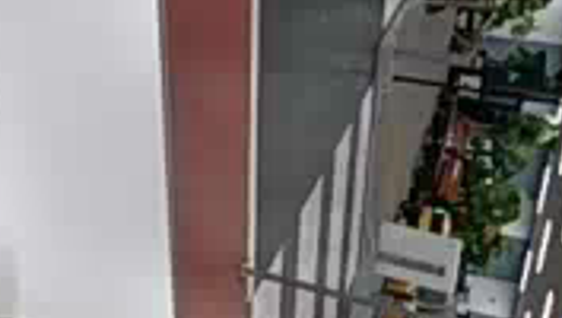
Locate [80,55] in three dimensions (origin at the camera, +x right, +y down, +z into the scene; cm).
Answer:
(-13.1, -6.7, 43.6)

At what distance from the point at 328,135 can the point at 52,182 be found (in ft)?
15.928

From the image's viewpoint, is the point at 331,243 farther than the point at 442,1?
No

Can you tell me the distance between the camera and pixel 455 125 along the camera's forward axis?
41.507ft

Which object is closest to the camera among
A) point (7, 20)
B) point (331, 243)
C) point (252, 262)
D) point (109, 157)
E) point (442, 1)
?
point (7, 20)

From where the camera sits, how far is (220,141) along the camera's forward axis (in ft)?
10.968

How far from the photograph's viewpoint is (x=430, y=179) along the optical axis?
1119.2cm

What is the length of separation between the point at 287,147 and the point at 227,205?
0.836 m

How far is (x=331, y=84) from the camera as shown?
5.073 meters

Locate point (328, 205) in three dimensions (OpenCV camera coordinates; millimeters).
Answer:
(362, 358, 5643)

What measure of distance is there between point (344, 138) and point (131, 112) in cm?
530.0

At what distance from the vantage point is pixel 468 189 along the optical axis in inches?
445.82

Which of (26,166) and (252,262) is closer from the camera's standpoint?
(26,166)

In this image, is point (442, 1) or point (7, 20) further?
point (442, 1)

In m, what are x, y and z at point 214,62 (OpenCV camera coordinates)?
(-0.310, -0.442, 3.094)

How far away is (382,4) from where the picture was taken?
21.624 ft

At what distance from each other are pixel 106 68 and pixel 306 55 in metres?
3.910

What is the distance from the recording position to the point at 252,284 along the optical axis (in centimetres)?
388.9

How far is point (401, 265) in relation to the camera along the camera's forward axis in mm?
7881

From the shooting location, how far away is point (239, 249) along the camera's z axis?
3733 mm

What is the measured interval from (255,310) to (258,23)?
1725mm

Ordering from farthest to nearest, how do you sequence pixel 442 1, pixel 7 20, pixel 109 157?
pixel 442 1, pixel 109 157, pixel 7 20

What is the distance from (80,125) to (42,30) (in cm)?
8.1
